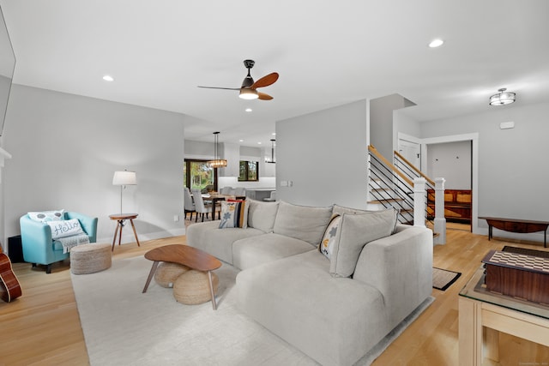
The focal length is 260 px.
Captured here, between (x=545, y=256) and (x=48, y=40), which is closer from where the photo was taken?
(x=545, y=256)

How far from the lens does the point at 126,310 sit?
7.78ft

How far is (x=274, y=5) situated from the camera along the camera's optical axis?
2.15m

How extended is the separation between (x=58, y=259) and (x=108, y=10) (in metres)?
3.06

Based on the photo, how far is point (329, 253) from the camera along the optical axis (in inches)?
94.3

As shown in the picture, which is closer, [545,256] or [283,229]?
[545,256]

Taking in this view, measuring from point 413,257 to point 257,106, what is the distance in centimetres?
397

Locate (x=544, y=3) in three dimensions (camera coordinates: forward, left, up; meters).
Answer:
(2.15, -2.21, 1.47)

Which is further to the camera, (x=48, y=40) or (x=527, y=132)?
(x=527, y=132)

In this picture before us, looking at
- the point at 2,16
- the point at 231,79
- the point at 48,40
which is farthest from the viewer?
the point at 231,79

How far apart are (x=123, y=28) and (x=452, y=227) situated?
7477mm

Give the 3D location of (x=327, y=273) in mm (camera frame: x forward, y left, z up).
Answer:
(2057, -413, -713)

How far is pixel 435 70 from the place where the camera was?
3.46 m

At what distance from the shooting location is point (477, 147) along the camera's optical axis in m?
5.69

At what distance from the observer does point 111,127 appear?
4.69 metres

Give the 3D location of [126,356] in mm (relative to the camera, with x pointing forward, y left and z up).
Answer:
(1750, 987, -1155)

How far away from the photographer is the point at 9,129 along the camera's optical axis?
149 inches

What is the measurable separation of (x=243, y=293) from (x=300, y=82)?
3012mm

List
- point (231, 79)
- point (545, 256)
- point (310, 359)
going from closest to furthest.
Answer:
1. point (545, 256)
2. point (310, 359)
3. point (231, 79)

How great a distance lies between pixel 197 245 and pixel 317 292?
2.65m

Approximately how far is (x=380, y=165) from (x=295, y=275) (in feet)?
13.3

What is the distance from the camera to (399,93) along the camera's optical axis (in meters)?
4.34

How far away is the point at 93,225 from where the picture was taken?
3.74 metres
